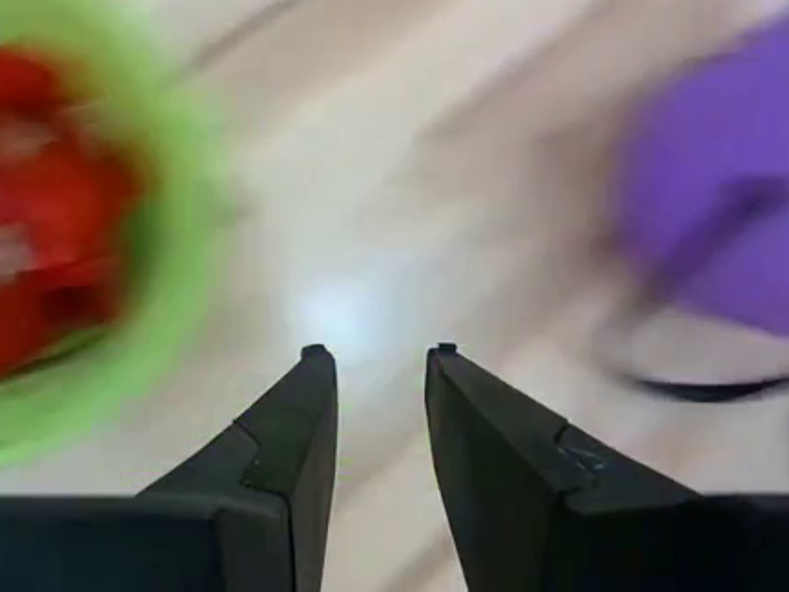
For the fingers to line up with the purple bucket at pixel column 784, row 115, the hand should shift 164 millimeters right.
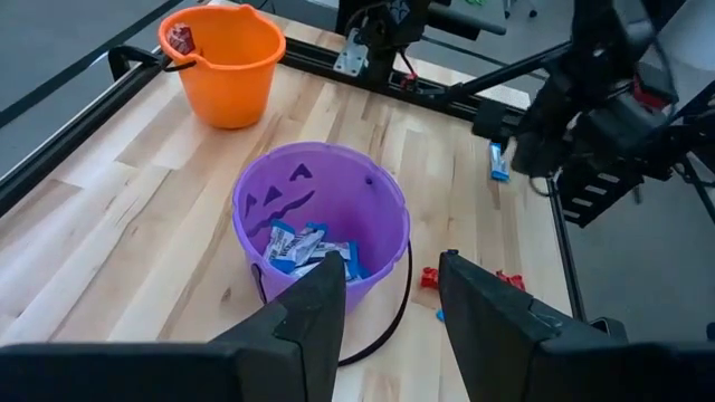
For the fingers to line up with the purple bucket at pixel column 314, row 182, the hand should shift 68 millimeters left.
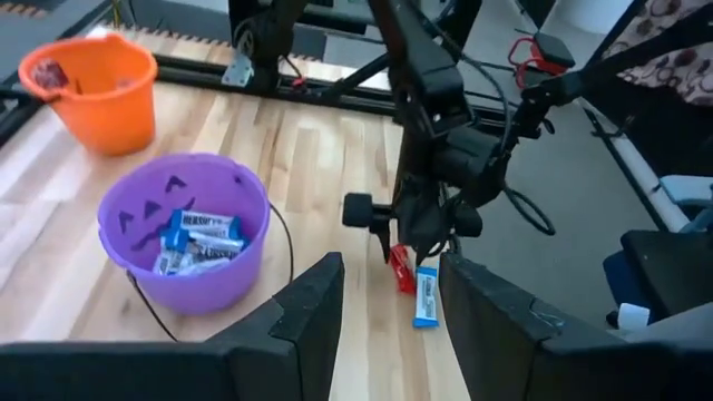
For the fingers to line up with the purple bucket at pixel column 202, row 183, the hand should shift 220 millimeters left.
